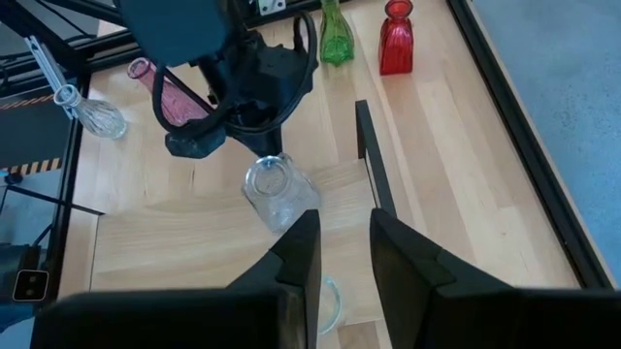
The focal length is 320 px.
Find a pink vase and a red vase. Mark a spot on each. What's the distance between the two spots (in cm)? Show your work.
Pink vase: at (139, 72), depth ≈ 42.7 cm
Red vase: at (398, 33), depth ≈ 45.4 cm
Gap across the image ≈ 36.7 cm
Depth gap = 45.4 − 42.7 = 2.7 cm
Distance = √(gap across the image² + depth gap²) = √(36.7² + 2.7²) = 36.8 cm
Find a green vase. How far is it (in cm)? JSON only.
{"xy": [337, 38], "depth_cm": 51.7}
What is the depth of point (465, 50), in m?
0.507
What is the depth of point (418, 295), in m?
0.065
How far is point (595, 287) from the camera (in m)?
0.350
